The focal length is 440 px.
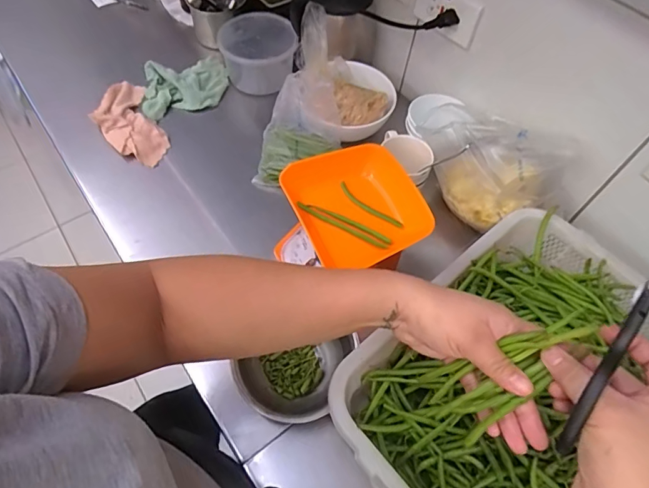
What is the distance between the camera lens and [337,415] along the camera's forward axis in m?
0.464

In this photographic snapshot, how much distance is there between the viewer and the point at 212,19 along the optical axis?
2.784ft

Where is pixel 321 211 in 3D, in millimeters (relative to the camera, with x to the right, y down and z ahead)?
(-4, -41, 542)

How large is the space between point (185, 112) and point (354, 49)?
1.110ft

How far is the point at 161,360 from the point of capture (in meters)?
0.362

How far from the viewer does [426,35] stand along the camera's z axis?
2.484ft

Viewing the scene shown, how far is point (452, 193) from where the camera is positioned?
26.64 inches

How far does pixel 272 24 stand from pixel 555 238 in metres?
0.621

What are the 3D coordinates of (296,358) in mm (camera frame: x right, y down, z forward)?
(-37, 148, 586)

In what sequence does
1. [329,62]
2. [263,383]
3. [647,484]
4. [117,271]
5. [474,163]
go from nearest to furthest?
[647,484] < [117,271] < [263,383] < [474,163] < [329,62]

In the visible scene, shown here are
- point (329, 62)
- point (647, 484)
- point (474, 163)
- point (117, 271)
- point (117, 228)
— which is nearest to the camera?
point (647, 484)

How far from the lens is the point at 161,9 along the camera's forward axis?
0.984 m

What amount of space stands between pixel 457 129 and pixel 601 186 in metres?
0.229

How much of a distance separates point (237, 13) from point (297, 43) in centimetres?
15.1

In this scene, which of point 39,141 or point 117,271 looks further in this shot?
point 39,141

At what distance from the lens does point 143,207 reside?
2.365 ft

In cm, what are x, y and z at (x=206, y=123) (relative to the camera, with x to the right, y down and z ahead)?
(-22.6, -23.0, 83.0)

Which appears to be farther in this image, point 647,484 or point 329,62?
point 329,62

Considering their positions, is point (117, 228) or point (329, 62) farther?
point (329, 62)

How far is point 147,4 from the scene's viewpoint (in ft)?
3.349

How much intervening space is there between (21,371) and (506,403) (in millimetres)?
321

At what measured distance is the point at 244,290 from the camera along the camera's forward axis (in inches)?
13.91

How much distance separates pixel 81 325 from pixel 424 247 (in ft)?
2.162
